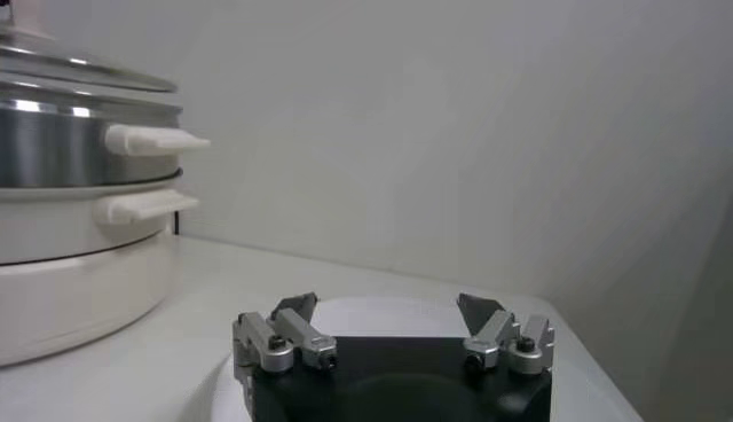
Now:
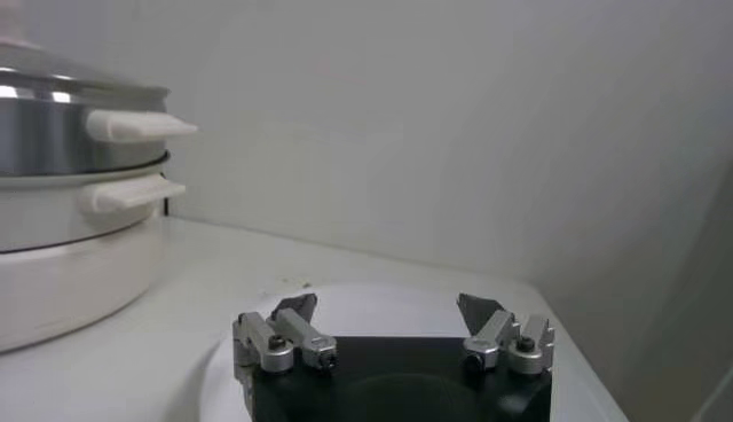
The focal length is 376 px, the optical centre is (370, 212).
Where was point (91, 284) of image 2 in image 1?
[104, 297]
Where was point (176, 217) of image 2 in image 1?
[186, 236]
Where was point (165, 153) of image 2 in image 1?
[178, 169]
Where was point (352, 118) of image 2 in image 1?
[360, 134]
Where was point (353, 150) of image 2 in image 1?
[361, 165]
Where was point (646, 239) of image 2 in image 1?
[661, 249]
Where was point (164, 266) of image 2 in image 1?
[175, 281]
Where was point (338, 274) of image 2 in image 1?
[348, 288]
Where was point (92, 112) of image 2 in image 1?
[110, 127]
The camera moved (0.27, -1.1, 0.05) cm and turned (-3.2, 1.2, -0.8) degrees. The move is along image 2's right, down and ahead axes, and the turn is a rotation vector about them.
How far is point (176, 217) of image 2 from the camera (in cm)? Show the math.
Same point in image 1: (186, 236)
Lens distortion: small
With the camera's turn undone = (186, 236) rotated by (3.2, -1.2, 0.8) degrees = (176, 212)
Parallax in y = 212 − 217 = -5 px, too small to triangulate
Depth by eye ≈ 65.5 cm
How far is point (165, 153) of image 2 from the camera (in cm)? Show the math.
Same point in image 1: (178, 169)
Lens distortion: small
With the camera's turn undone = (178, 169) rotated by (3.2, -1.2, 0.8) degrees = (167, 144)
Parallax in y = 144 − 153 = -9 px, too small to triangulate
Depth by eye ≈ 40.9 cm
